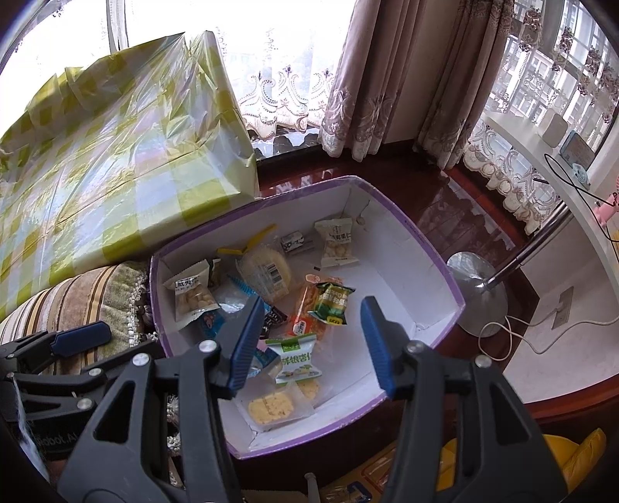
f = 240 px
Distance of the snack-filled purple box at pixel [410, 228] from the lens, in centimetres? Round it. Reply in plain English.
Looking through the camera, the snack-filled purple box at pixel [410, 228] is about 30 centimetres away.
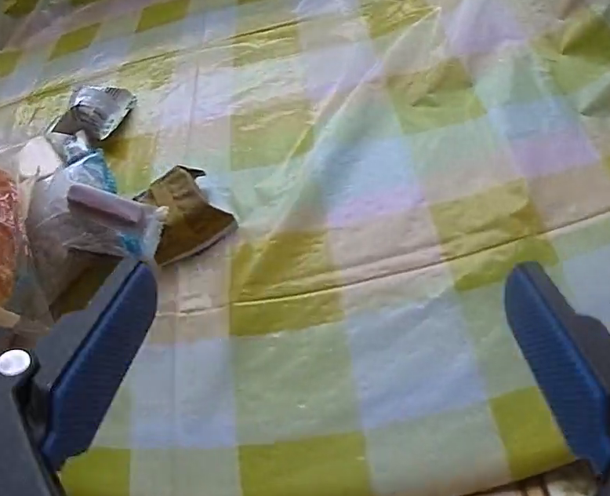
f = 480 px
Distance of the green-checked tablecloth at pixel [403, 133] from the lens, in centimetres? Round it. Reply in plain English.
Looking through the camera, the green-checked tablecloth at pixel [403, 133] is about 29 centimetres away.
